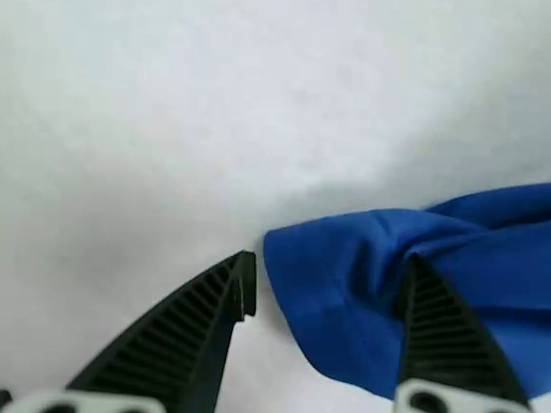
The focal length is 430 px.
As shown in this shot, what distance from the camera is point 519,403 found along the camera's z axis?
7.5 cm

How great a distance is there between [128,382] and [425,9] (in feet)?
0.364

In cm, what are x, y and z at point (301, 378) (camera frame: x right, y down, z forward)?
(1.0, 6.7, 17.0)

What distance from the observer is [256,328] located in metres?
0.158

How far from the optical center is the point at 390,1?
0.111 m

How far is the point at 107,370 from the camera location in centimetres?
8.5

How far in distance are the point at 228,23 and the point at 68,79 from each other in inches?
1.80

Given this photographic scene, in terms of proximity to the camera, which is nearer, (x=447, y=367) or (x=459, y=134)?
(x=447, y=367)

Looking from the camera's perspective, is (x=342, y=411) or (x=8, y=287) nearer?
(x=8, y=287)

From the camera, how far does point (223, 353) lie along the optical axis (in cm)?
11.0

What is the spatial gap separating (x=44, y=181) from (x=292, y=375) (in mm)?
112

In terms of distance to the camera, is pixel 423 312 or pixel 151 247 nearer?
pixel 423 312

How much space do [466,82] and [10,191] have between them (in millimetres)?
137

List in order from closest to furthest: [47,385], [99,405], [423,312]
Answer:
[99,405] → [423,312] → [47,385]

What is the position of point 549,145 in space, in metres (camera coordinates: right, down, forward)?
(0.082, -0.018, 0.130)

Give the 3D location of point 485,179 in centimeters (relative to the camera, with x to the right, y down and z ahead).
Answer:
(6.5, -0.8, 13.4)

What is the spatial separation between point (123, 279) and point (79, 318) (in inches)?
0.94

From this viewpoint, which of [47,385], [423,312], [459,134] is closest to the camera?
[423,312]

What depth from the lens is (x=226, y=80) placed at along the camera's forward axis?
119mm

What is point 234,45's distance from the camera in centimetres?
11.5

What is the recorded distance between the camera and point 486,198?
0.433ft

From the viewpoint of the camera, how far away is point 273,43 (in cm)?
11.5

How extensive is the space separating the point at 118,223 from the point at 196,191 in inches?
1.09
